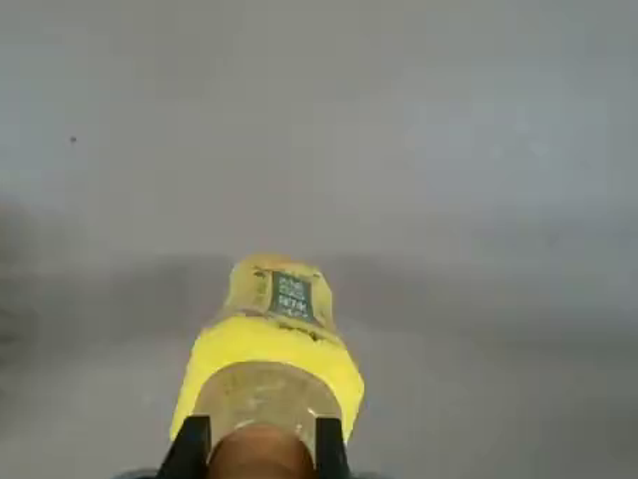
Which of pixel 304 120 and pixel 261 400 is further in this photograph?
pixel 304 120

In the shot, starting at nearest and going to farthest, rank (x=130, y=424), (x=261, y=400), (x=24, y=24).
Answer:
(x=261, y=400) → (x=24, y=24) → (x=130, y=424)

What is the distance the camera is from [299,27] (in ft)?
1.47

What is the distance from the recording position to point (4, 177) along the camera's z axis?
16.82 inches

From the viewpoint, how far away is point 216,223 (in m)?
0.45

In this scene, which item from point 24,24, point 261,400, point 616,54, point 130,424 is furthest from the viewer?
point 616,54

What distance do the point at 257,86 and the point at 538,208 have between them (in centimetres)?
26.3

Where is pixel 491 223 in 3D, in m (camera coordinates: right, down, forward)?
(0.150, -0.013, 0.484)

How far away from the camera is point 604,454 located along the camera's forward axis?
51.9 cm

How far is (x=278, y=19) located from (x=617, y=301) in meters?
0.39

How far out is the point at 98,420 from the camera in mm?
452

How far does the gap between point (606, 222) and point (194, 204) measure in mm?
361

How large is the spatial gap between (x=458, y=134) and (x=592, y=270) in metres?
0.17

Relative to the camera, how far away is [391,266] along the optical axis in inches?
18.71

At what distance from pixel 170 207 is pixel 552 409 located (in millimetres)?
389

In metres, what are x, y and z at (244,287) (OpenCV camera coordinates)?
(-0.035, 0.023, 0.257)

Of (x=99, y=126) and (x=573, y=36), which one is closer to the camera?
(x=99, y=126)

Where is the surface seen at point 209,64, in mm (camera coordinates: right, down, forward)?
(-88, -140, 442)

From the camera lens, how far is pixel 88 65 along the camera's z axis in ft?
1.41

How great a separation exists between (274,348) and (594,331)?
423mm

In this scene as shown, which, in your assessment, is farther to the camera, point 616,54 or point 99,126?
point 616,54

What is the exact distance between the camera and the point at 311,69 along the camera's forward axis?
0.45 m

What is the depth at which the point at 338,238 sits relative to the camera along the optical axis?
1.531 feet
